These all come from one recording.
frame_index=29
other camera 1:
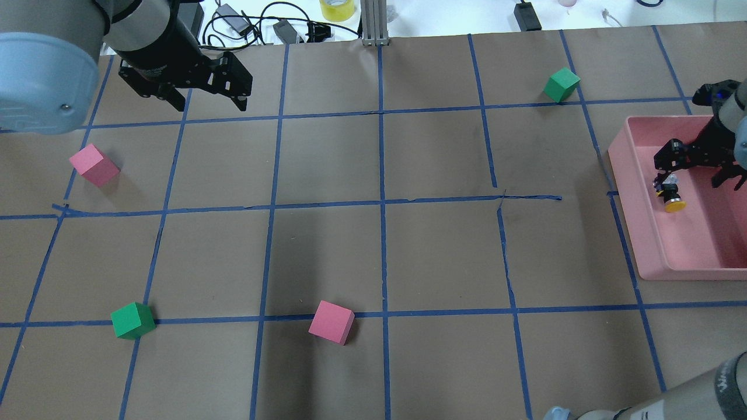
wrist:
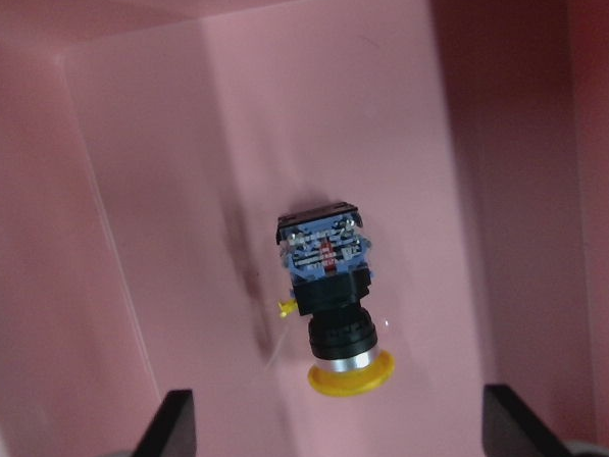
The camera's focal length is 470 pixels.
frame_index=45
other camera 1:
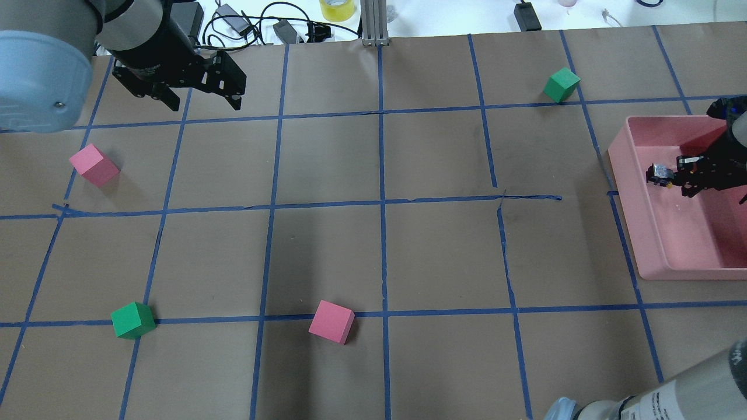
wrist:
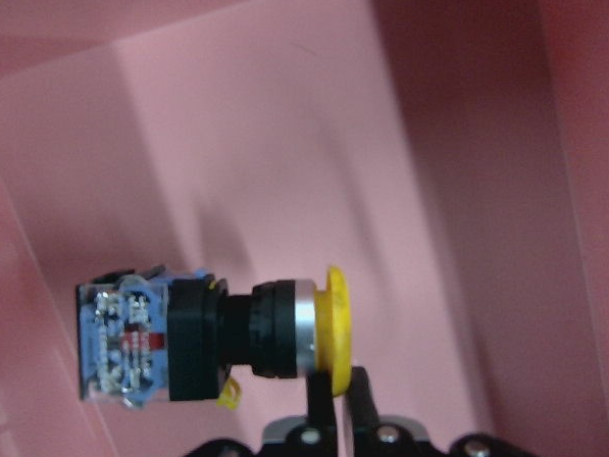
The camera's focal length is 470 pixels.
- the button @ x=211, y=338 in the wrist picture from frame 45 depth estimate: 12 cm.
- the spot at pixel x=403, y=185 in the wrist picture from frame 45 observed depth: 19 cm.
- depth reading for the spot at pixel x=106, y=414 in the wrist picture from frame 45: 20 cm.
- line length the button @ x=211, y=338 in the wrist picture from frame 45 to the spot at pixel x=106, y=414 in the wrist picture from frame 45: 11 cm.
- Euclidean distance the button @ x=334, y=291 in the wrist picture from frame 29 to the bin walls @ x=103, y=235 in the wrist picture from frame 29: 10 cm.
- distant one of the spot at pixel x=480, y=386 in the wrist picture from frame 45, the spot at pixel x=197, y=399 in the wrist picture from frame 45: The spot at pixel x=480, y=386 in the wrist picture from frame 45.
